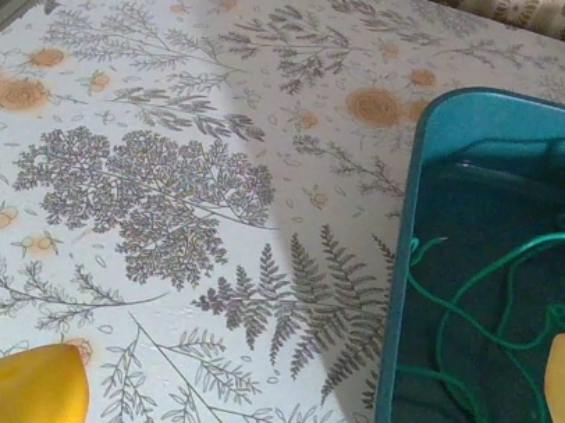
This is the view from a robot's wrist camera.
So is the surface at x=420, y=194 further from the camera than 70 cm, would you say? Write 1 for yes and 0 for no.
0

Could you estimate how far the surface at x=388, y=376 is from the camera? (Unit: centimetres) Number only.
21.1

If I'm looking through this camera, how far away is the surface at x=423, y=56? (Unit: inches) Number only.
16.7

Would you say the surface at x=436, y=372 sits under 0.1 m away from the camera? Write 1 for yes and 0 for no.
0

